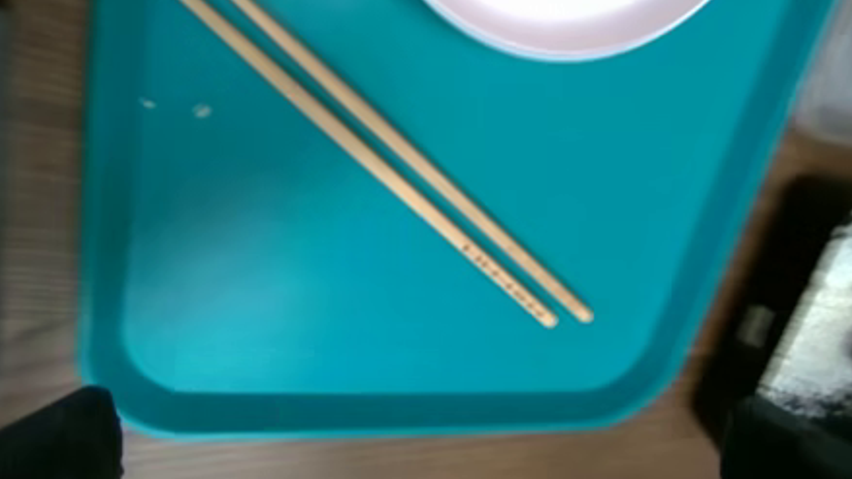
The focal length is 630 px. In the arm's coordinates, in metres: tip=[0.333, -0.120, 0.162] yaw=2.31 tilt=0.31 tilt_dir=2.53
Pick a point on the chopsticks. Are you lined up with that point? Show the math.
Chopsticks: pixel (358, 146)
Going straight down, the gripper lands at: (290, 125)
Gap right in the picture ≈ 0.027 m
Gap up in the picture ≈ -0.011 m
Picture right, in the arm's axes = (cos(yaw), sin(yaw)) = (cos(2.31), sin(2.31)) = (-0.674, 0.739)
Picture up, in the arm's axes = (-sin(yaw), cos(yaw)) = (-0.739, -0.674)
Move = gap right × picture right + gap up × picture up = 0.027 × (-0.674, 0.739) + (-0.011) × (-0.739, -0.674) = (-0.010, 0.027) m
Goal = tip + move = (0.333, -0.120) + (-0.010, 0.027) = (0.323, -0.093) m
Length of the move = √((-0.010)² + 0.027²) = 0.029 m
Lined up (within 0.02 m)? 0.029 ≥ 0.02, so no
